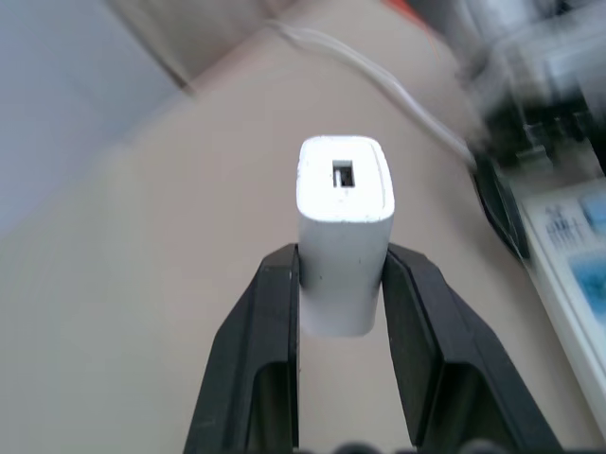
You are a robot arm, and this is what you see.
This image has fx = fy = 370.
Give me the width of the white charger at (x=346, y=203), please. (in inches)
0.8 in.
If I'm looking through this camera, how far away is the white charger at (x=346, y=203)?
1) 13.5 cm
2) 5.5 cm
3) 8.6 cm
3
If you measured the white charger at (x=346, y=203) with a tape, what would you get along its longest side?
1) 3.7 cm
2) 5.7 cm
2
